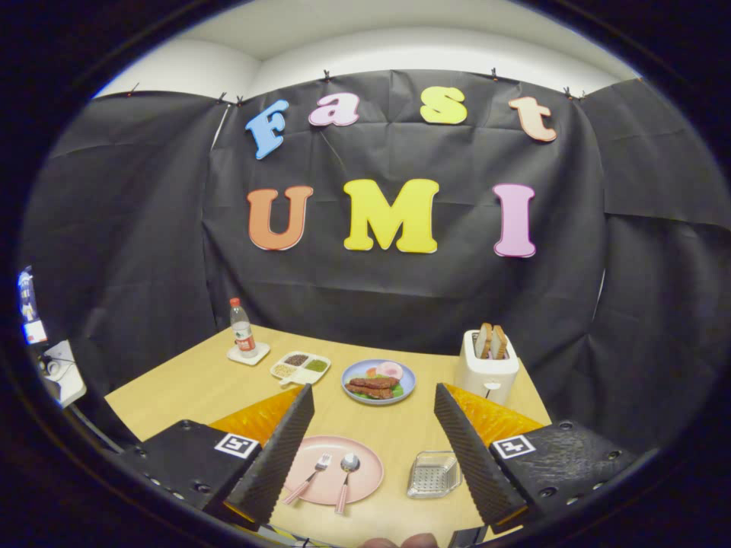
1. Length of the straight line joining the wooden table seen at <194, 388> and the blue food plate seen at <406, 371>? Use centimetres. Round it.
approx. 59 centimeters
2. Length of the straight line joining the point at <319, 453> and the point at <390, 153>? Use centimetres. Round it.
approx. 96 centimeters
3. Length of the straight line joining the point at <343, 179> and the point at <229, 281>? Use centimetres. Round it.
approx. 74 centimeters
